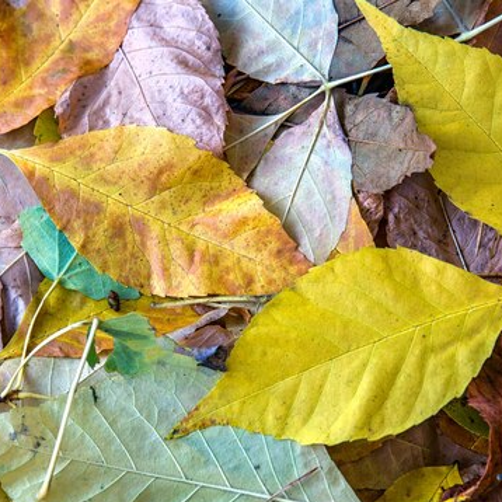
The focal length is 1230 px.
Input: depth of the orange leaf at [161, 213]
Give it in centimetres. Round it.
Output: 29
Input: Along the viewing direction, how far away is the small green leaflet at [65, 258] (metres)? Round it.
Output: 0.30
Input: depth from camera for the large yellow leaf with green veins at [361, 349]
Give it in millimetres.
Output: 274
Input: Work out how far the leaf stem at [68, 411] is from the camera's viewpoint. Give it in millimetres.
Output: 285
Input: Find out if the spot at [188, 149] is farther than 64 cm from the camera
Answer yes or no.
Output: No
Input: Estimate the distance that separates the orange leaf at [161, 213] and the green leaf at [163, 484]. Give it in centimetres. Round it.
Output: 6
